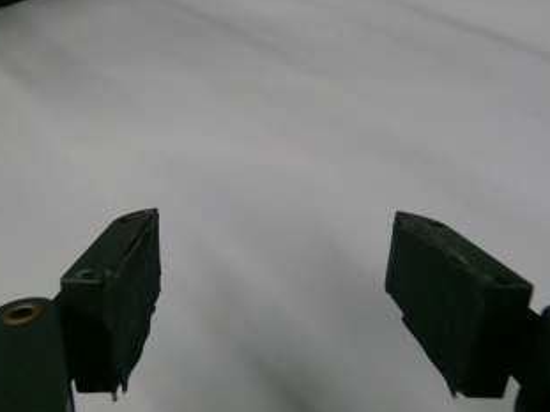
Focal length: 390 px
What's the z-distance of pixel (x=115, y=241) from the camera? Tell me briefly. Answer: Roughly 0.080 metres.
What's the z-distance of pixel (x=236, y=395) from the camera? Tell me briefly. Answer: Roughly 0.141 metres.
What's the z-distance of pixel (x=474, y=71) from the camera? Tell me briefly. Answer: Roughly 0.266 metres.
